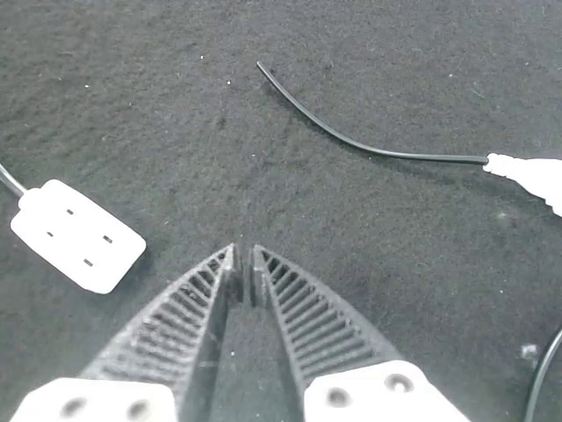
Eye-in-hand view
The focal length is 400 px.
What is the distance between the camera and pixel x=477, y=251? Approximately 18.4cm.
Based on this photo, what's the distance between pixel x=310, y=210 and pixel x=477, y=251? Roughly 7.8cm in a straight line.
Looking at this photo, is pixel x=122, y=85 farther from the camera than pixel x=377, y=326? Yes
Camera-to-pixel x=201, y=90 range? Estimated at 21.1cm.
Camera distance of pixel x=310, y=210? Its depth is about 19.0cm.
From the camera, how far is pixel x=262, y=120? 20.6cm or so.
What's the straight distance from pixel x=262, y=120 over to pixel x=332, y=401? Roughly 15.5cm.
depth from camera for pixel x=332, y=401 Close to 7.5cm.
